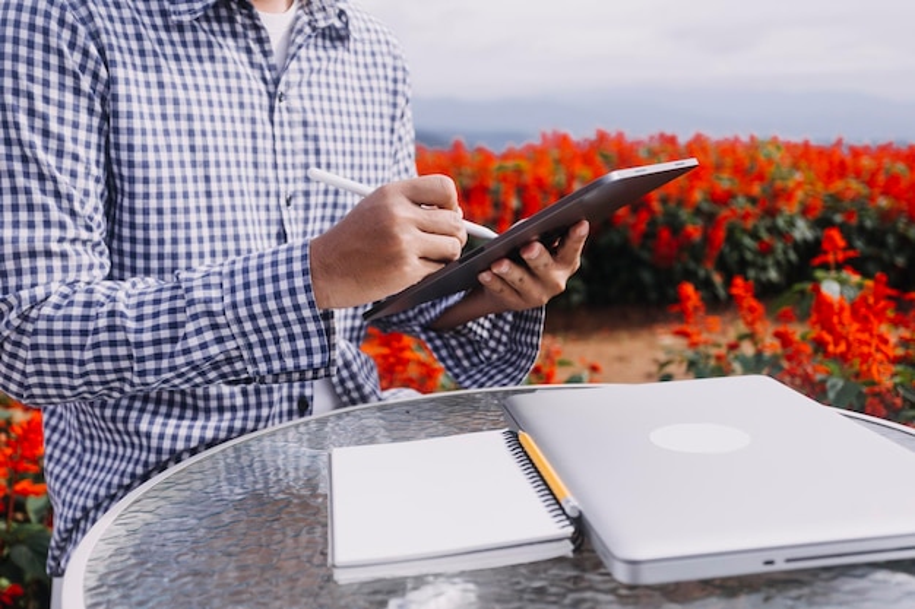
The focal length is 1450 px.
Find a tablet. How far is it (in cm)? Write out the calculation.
Location: (537, 228)
Edge pixels: (367, 319), (692, 158)
Size in the image = √((692 - 367)² + (319 - 158)²) = 363 px
Real size ≈ 25.3 cm
Depth = focal length × real size / size in the image = 1450 × 25.3 / 363 = 101.1 cm
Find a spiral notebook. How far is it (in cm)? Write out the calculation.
Location: (442, 508)
Edge pixels: (331, 511), (559, 506)
Size in the image = √((559 - 331)² + (511 - 506)²) = 228 px
Real size ≈ 13.1 cm
Depth = focal length × real size / size in the image = 1450 × 13.1 / 228 = 83.3 cm
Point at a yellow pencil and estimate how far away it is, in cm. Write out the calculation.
Location: (550, 475)
Edge pixels: (519, 431), (578, 516)
Size in the image = √((578 - 519)² + (516 - 431)²) = 103 px
Real size ≈ 6.0 cm
Depth = focal length × real size / size in the image = 1450 × 6.0 / 103 = 84.5 cm
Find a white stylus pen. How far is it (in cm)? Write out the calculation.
Location: (369, 190)
Edge pixels: (309, 171), (497, 235)
Size in the image = √((497 - 309)² + (235 - 171)²) = 199 px
Real size ≈ 15.2 cm
Depth = focal length × real size / size in the image = 1450 × 15.2 / 199 = 110.8 cm
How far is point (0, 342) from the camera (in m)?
1.040
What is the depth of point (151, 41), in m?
1.132
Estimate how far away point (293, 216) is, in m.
1.213
